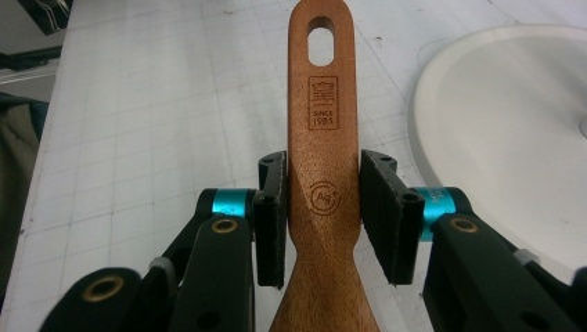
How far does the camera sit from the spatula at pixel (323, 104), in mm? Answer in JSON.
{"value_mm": 91}

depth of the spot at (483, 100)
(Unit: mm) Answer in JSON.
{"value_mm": 192}

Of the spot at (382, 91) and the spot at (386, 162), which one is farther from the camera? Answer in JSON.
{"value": "spot at (382, 91)"}

